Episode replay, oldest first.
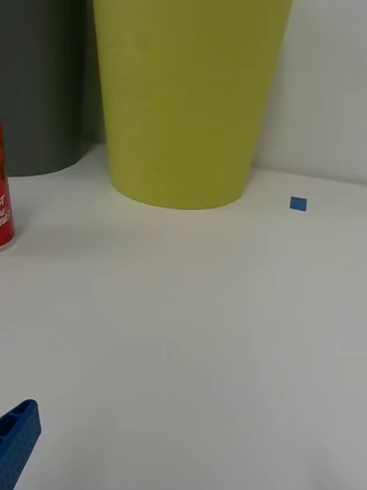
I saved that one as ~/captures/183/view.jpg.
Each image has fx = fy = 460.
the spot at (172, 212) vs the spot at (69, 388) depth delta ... 21.7 cm.
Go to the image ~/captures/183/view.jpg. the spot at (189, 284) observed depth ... 35.2 cm.
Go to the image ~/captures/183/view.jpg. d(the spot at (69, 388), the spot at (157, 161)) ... 26.2 cm.
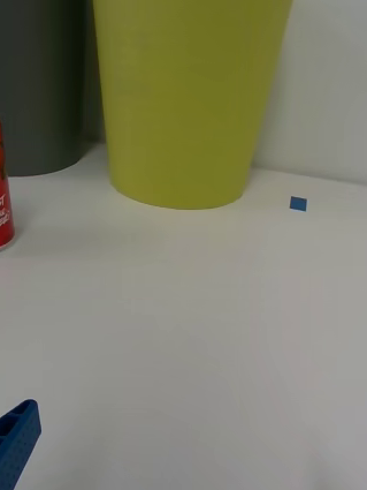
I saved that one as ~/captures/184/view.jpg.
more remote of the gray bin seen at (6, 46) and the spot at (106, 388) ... The gray bin seen at (6, 46).
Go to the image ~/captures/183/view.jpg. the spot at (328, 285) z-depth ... 37.0 cm.
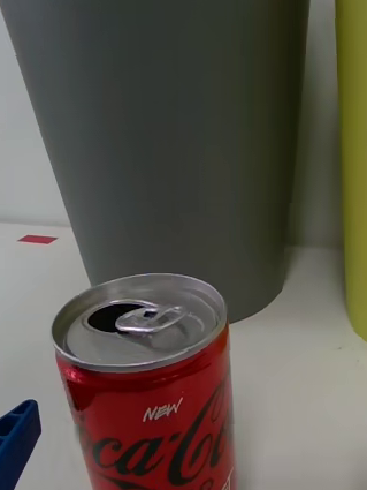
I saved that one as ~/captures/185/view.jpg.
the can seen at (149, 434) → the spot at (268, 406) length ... 13.3 cm.
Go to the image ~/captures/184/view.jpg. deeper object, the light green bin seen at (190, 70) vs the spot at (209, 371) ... The light green bin seen at (190, 70).
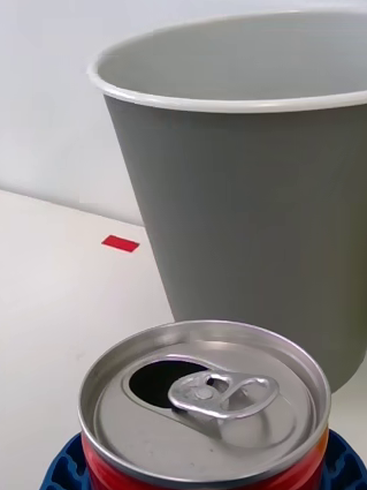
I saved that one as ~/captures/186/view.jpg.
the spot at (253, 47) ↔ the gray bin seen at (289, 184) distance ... 18.2 cm.
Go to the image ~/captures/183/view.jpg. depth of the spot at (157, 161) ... 45.3 cm.
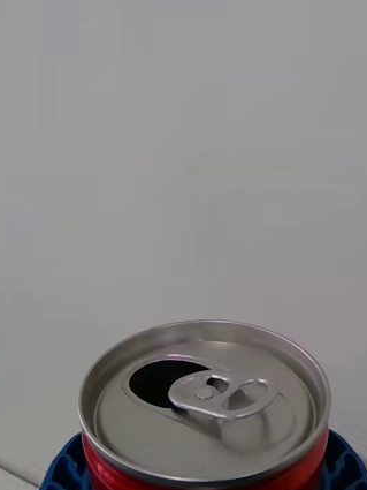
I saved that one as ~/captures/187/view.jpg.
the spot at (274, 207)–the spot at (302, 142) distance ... 3.7 cm.
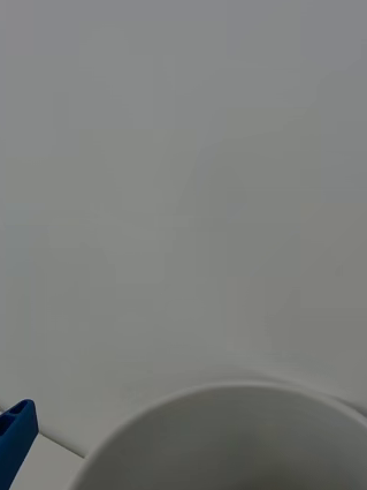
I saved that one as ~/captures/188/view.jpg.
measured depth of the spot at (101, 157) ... 34.5 cm.
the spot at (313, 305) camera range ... 28.3 cm.
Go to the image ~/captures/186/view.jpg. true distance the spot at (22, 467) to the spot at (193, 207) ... 22.2 cm.
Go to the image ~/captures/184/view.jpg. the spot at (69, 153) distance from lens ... 55.4 cm.
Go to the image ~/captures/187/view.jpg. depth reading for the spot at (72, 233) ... 33.2 cm.
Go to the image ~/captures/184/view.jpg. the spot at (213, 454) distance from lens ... 21.8 cm.
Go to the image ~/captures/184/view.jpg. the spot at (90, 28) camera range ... 53.5 cm.
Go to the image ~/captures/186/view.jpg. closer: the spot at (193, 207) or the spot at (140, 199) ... The spot at (193, 207).
